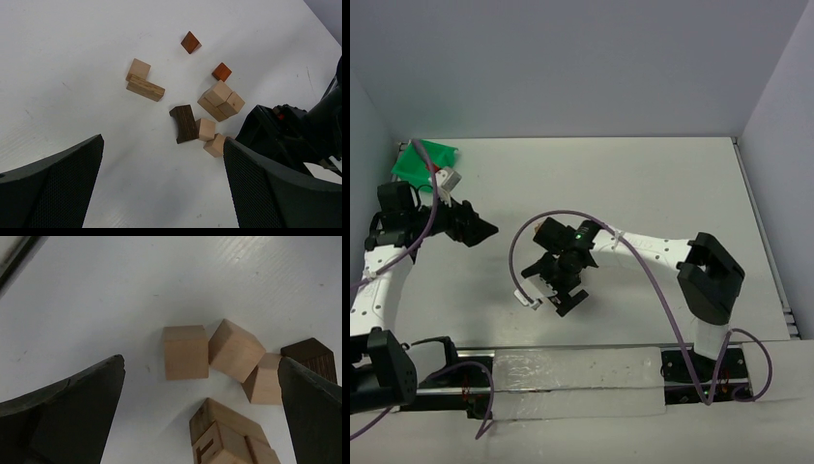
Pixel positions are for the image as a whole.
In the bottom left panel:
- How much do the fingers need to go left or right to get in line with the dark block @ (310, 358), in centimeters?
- Right: 7.9 cm.
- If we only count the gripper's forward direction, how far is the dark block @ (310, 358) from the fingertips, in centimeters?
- ~3.2 cm.
